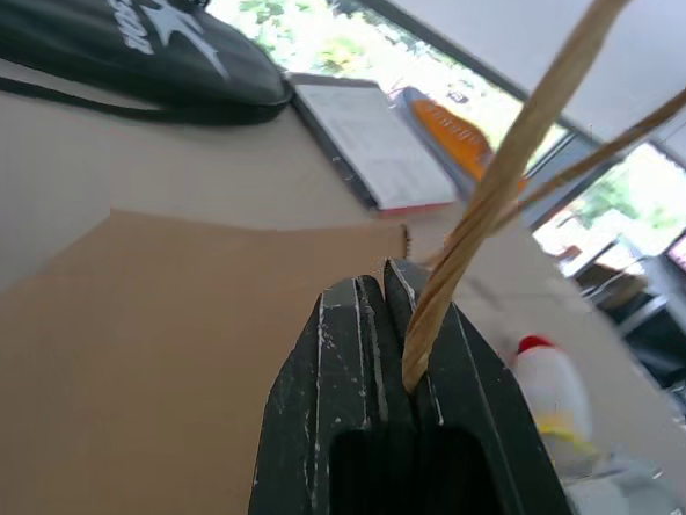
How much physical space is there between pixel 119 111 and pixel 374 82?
38.6 centimetres

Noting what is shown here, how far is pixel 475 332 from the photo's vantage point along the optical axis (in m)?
0.07

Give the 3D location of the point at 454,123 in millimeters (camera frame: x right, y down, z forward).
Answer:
(175, -210, 714)

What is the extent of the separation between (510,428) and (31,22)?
42.7 cm

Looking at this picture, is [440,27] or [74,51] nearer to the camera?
[74,51]

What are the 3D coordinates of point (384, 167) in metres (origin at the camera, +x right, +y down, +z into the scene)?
(0.049, -0.106, 0.540)

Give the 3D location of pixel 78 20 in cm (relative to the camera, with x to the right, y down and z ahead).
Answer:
(-21.5, -19.3, 36.2)

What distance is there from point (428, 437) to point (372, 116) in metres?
0.58

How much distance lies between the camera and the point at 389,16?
0.82m

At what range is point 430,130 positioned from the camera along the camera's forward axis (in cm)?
70.6

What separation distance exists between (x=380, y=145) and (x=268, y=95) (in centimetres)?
15.2

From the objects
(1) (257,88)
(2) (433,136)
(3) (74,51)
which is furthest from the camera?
(2) (433,136)

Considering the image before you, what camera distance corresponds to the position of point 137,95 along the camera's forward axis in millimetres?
386

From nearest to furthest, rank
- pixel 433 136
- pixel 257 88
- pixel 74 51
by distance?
pixel 74 51, pixel 257 88, pixel 433 136

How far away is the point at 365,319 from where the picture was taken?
71 millimetres

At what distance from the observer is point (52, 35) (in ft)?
1.12

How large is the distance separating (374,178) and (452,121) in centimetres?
27.1

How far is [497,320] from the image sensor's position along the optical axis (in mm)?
500

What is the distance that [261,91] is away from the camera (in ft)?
1.58

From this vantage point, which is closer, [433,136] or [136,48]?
[136,48]

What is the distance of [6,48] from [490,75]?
90.2 cm

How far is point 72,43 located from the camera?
0.35 metres
